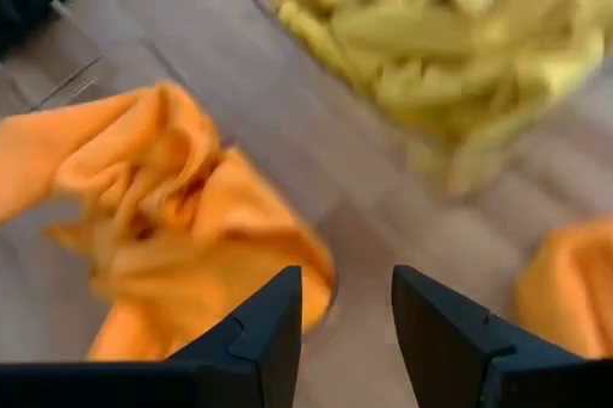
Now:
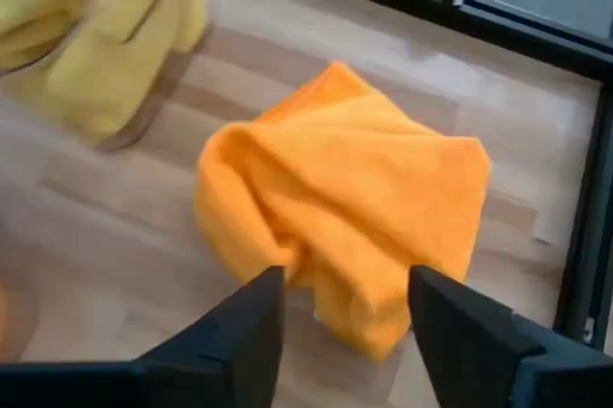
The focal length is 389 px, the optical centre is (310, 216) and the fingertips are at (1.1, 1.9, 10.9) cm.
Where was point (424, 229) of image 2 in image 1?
out of view
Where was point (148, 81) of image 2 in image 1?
[507, 156]
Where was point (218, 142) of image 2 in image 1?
[579, 246]
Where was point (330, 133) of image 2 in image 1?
out of view
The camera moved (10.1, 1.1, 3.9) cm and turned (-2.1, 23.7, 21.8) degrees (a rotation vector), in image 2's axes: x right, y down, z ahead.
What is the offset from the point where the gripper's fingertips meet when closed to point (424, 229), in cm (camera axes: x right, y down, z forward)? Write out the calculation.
Match in image 1: out of view, so can't triangulate
Depth ≈ 22.4 cm
Right of the camera = (x − centre x) × depth ÷ focal length = (424 − 310) × 22.4 ÷ 389 = 6.6 cm
Down from the camera = (y − centre y) × depth ÷ focal length = (229 − 216) × 22.4 ÷ 389 = 0.7 cm
From the fingertips = (right, down, depth) − fingertips = (6.6, 0.7, 22.4) − (1.1, 1.9, 10.9) = (5.5, -1.2, 11.5) cm
Would the fingertips close on that exact spot? no
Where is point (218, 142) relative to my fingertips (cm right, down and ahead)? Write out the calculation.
Match in image 1: (579, 246)
Lens distortion: small
With the camera's turn undone = (579, 246) rotated by (2.1, -23.7, -21.8) degrees = (380, 170)
Disparity in x = 380 − 218 = 162 px
Pixels from centre = 380 − 310 = 70 px
Depth = (focal length × move right − pixels from centre × move ahead) ÷ disparity = (389 × 10.1 − 70 × 3.9) ÷ 162 = (3928.9 − 273) ÷ 162 = 3655.9 ÷ 162 = 22.6 cm
Right of the camera = (x − centre x) × depth ÷ focal length = (218 − 310) × 22.6 ÷ 389 = -5.3 cm
Down from the camera = (y − centre y) × depth ÷ focal length = (142 − 216) × 22.6 ÷ 389 = -4.3 cm
From the fingertips = (right, down, depth) − fingertips = (-5.3, -4.3, 22.6) − (1.1, 1.9, 10.9) = (-6.4, -6.2, 11.7) cm
Would the fingertips close on that exact spot? no
